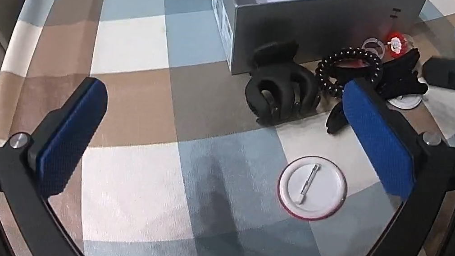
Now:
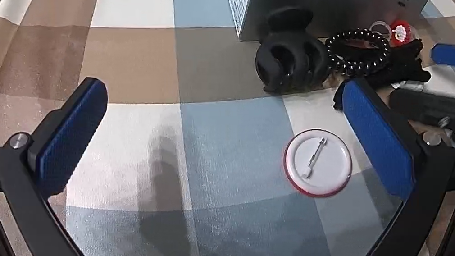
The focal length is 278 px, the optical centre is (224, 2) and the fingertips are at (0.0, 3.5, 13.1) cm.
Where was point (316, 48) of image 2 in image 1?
[304, 78]
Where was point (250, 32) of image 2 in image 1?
[240, 66]
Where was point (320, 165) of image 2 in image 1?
[314, 190]
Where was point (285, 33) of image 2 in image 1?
[272, 67]
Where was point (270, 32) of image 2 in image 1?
[257, 67]
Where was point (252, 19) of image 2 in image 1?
[239, 55]
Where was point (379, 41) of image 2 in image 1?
[371, 59]
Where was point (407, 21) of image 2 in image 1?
[402, 32]
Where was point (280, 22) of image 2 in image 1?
[265, 57]
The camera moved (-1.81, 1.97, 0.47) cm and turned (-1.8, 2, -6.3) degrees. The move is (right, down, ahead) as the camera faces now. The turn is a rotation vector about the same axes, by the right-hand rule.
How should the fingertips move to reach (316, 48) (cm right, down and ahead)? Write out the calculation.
Match in image 1: (304, 78)
Lens distortion: small
Without the rotation = (304, 78) rotated by (1.8, -2, 6.3) degrees = (285, 76)
Disparity in x = 285 − 316 = -31 px
Pixels from centre = 285 − 224 = 61 px
Depth = (focal length × move right − pixels from centre × move ahead) ÷ disparity = (278 × (-1.81) − 61 × 0.47) ÷ (-31) = (-503.18 − 28.67) ÷ (-31) = -531.85 ÷ (-31) = 17.2 cm
Right of the camera ≈ 6.0 cm
Down from the camera ≈ 3.0 cm
From the fingertips = (right, down, depth) − fingertips = (6.0, 3.0, 17.2) − (0.0, 3.5, 13.1) = (6.0, -0.5, 4.1) cm
Between the fingers? no
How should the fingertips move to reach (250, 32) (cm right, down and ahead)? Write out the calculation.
Match in image 1: (240, 66)
Lens distortion: small
Without the rotation = (240, 66) rotated by (1.8, -2, 6.3) degrees = (224, 58)
Disparity in x = 224 − 250 = -26 px
Pixels from centre = 224 − 224 = 0 px
Depth = (focal length × move right − pixels from centre × move ahead) ÷ disparity = (278 × (-1.81) − 0 × 0.47) ÷ (-26) = (-503.18 − 0) ÷ (-26) = -503.18 ÷ (-26) = 19.4 cm
Right of the camera = (x − centre x) × depth ÷ focal length = (250 − 224) × 19.4 ÷ 278 = 1.8 cm
Down from the camera = (y − centre y) × depth ÷ focal length = (32 − 2) × 19.4 ÷ 278 = 2.1 cm
From the fingertips = (right, down, depth) − fingertips = (1.8, 2.1, 19.4) − (0.0, 3.5, 13.1) = (1.8, -1.4, 6.3) cm
Between the fingers? no
